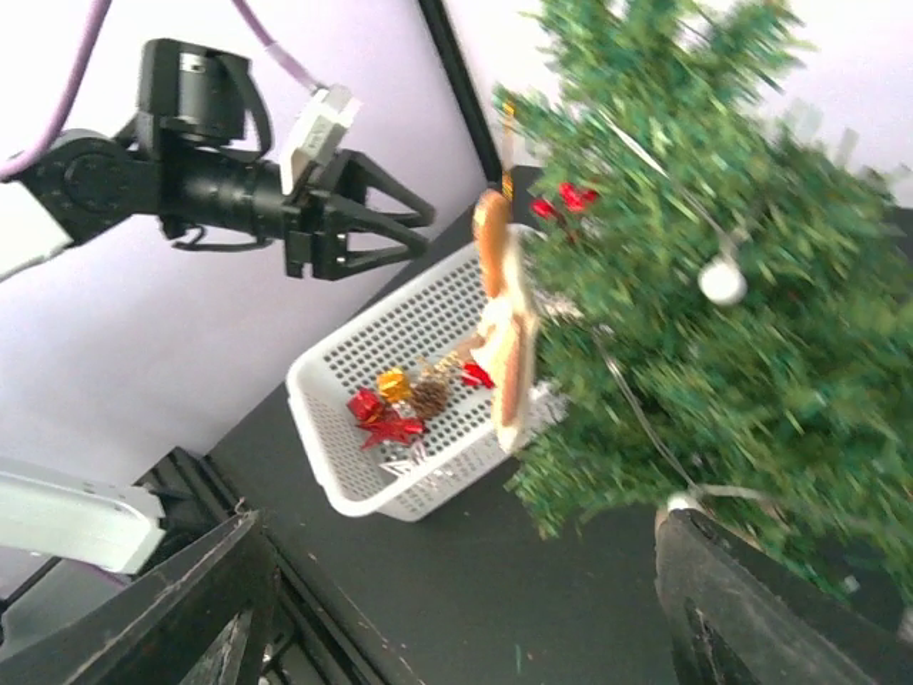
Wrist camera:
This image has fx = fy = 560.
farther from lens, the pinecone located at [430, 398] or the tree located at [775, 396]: The pinecone.
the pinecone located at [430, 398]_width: 44 mm.
